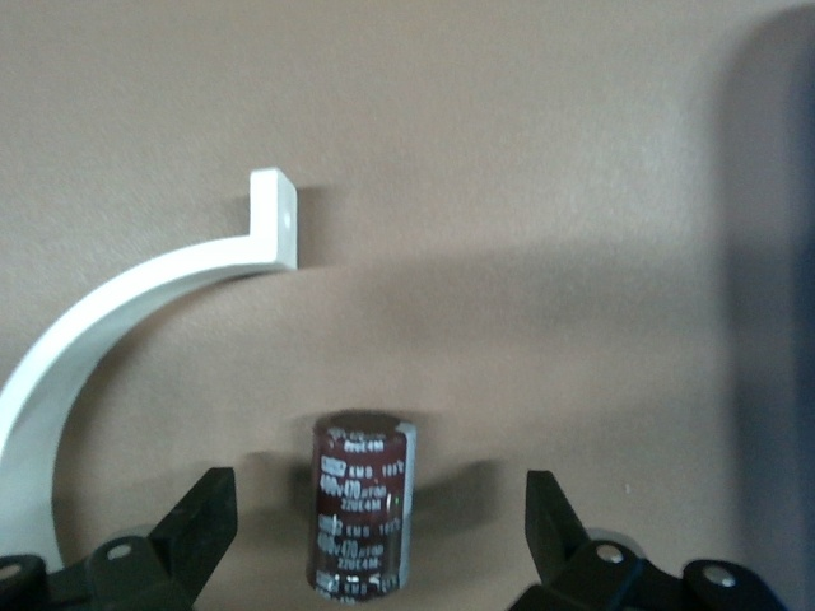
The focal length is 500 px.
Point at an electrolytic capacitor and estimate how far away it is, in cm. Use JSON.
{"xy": [362, 499], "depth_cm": 13.1}
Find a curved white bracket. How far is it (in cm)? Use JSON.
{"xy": [89, 331], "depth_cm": 13.2}
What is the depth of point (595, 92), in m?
0.156
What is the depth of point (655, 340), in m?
0.162
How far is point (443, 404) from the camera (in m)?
0.160
